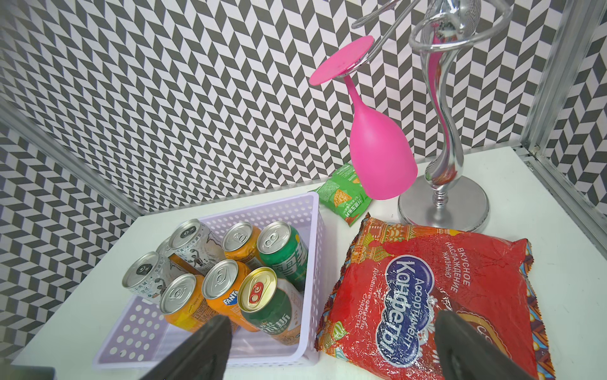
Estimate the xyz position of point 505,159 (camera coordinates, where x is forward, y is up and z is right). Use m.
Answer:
(0.424, 0.076, 0.368)

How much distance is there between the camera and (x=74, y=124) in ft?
1.773

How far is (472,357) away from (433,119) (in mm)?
459

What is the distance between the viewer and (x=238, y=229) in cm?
34.6

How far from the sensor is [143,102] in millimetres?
479

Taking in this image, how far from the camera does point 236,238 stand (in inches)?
13.17

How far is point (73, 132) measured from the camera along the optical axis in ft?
1.829

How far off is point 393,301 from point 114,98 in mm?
686

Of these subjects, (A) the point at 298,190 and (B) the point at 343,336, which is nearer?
(B) the point at 343,336

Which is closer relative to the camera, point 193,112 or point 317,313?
point 317,313

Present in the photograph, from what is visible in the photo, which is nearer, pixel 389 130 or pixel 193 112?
pixel 389 130

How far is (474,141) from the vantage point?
46.4cm

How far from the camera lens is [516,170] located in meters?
0.400

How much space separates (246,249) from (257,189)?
1.054ft

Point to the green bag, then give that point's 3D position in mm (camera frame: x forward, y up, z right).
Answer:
(341,198), at (448, 2, 46)

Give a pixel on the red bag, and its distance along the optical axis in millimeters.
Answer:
(443, 280), 268 millimeters

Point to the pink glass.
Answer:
(378, 155)

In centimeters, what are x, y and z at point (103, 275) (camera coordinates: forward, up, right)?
(56.3, -18.9, -57.9)

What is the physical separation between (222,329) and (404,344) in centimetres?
23.6

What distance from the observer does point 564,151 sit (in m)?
0.396
